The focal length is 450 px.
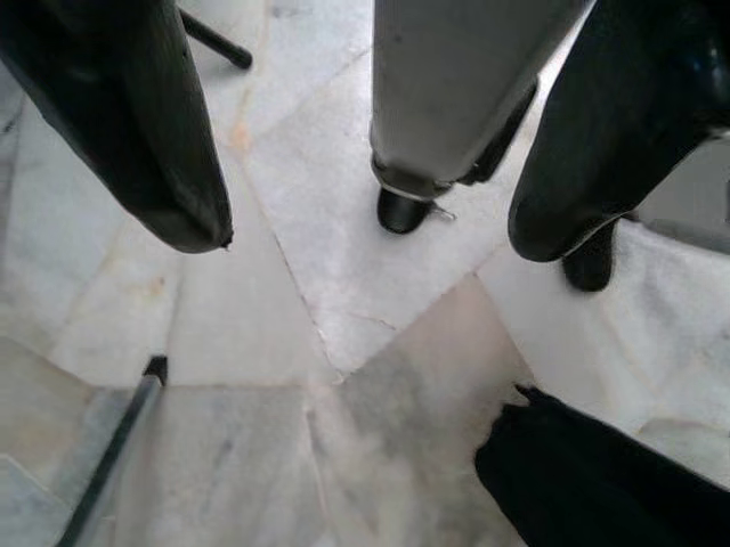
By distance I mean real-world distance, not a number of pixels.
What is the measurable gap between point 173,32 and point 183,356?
58.9 cm

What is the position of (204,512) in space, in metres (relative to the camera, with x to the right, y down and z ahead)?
(-0.214, 0.307, 0.603)

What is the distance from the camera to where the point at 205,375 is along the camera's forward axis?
60.8 cm

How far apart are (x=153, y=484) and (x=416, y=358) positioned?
391 millimetres

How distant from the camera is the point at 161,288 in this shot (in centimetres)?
61.4

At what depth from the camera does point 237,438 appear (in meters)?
0.61

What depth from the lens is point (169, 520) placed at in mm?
602

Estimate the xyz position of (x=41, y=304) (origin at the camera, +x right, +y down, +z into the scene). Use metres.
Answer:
(-0.443, 0.029, 0.616)

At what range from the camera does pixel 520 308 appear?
0.61 meters

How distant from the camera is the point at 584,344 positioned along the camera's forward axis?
607 mm

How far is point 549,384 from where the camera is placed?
1.984 feet

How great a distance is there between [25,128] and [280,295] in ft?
1.42

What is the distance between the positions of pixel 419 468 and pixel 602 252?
1.228 feet

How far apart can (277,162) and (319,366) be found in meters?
0.28

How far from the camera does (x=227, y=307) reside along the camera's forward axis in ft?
2.01

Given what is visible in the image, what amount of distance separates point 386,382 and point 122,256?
0.40 metres

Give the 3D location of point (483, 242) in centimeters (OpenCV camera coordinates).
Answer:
(16.1, -5.6, 61.3)

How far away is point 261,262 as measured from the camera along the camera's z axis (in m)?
0.61
